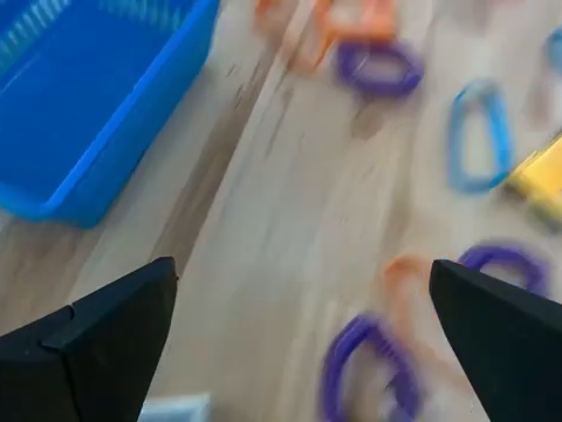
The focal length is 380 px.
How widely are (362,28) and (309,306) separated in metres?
0.187

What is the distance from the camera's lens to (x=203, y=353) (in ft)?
0.539

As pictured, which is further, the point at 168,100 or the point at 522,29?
the point at 522,29

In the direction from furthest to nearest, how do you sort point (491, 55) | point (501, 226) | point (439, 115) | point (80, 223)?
point (491, 55)
point (439, 115)
point (501, 226)
point (80, 223)

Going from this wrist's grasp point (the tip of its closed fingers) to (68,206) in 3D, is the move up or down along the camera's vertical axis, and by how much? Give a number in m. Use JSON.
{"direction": "up", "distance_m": 0.021}

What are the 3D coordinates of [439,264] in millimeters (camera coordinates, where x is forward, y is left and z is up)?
(104, -43, -14)

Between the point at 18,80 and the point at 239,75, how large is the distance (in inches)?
4.84

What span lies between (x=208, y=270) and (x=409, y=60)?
0.179m

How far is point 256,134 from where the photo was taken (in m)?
0.212

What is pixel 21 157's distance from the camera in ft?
0.611

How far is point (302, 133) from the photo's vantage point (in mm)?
217

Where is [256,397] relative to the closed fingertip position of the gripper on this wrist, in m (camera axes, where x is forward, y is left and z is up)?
(0.051, 0.016, -0.060)

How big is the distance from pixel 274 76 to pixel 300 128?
39mm

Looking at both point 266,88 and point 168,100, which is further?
point 266,88

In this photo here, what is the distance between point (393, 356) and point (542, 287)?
3.47 inches

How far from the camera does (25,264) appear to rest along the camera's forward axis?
168 mm

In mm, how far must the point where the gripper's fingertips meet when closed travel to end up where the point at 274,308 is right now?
72

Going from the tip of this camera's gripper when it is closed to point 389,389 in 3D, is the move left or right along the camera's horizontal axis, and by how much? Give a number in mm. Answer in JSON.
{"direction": "right", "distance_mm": 41}

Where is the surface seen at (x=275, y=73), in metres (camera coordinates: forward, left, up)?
(0.231, 0.003, 0.084)

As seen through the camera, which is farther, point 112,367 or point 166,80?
point 166,80

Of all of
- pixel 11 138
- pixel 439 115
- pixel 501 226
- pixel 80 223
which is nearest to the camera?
pixel 80 223

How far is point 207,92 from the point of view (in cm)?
21.9

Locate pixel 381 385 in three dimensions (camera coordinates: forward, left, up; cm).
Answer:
(16.9, -4.4, -7.7)

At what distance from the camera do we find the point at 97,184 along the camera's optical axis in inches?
5.92

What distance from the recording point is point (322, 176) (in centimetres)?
20.7

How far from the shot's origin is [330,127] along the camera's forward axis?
0.221m
